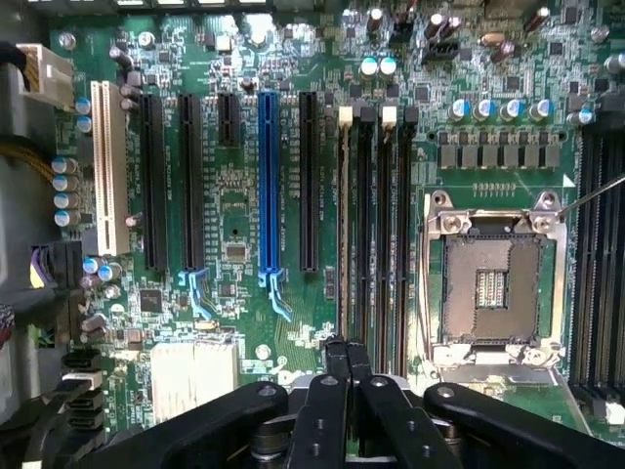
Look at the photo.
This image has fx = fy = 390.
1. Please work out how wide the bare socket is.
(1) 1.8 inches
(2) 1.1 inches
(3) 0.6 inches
(1) 1.8 inches
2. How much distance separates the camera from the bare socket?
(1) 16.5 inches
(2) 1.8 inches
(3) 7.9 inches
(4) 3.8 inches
(3) 7.9 inches
